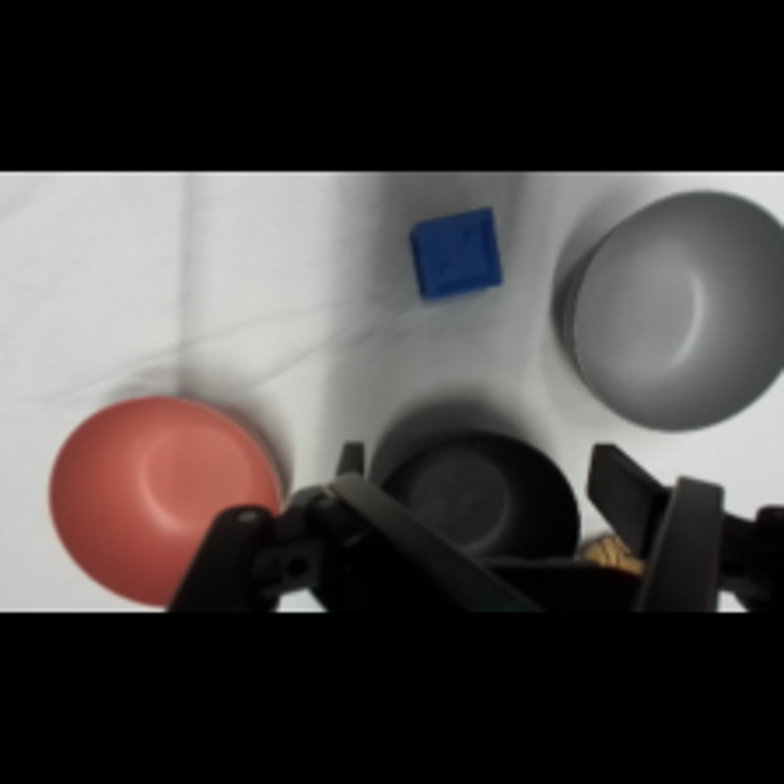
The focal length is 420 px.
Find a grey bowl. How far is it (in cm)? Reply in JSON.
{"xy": [680, 309], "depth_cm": 37.1}
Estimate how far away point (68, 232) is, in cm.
33.9
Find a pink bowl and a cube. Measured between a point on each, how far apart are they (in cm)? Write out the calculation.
Pink bowl: at (162, 495), depth: about 38.2 cm
Cube: at (456, 253), depth: about 31.2 cm
Offset across the image: about 32.1 cm
Depth offset = 38.2 - 31.2 = 7.0 cm
Total distance = sqrt(offset across the image^2 + depth offset^2) = sqrt(32.1^2 + 7.0^2) = 32.9 cm
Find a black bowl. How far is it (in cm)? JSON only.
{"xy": [474, 491], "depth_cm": 39.5}
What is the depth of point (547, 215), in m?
0.355
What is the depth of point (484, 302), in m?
0.366
